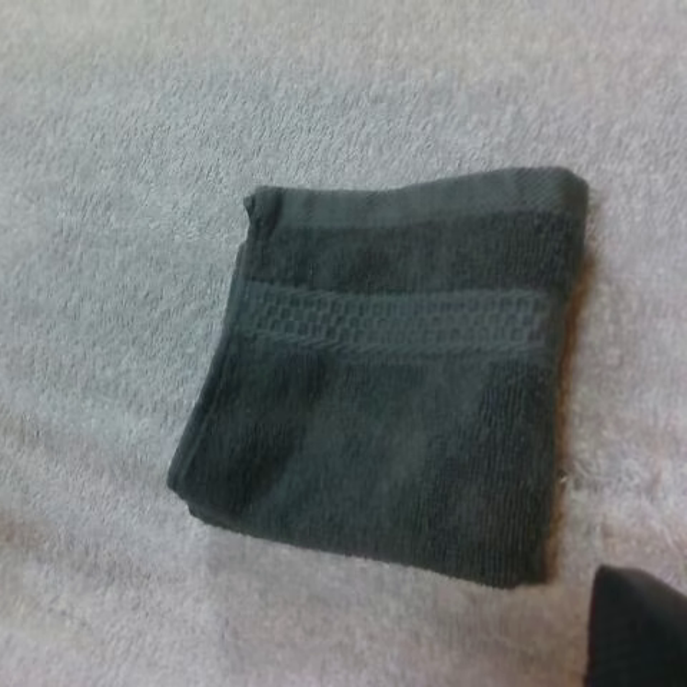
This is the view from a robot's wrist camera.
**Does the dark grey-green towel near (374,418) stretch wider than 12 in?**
Nope

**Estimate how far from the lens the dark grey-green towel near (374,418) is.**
36.0 cm

